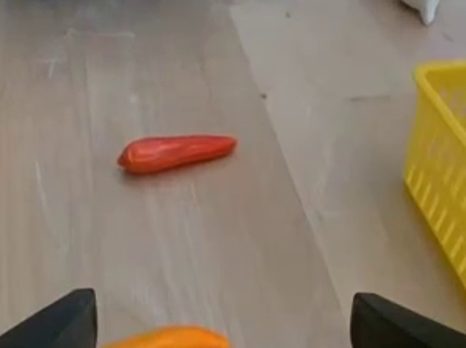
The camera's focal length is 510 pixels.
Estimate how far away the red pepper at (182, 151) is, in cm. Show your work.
Physical size ≈ 5.7 cm
Edge pixels: (118, 158), (235, 147)
Size in pixels = √((235 − 118)² + (158 − 147)²) = 118 px
Distance from the camera = focal length × physical size / size in pixels = 510 × 5.7 / 118 = 24.6 cm
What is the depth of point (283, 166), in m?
0.246
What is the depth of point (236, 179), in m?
0.240
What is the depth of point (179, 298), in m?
0.202
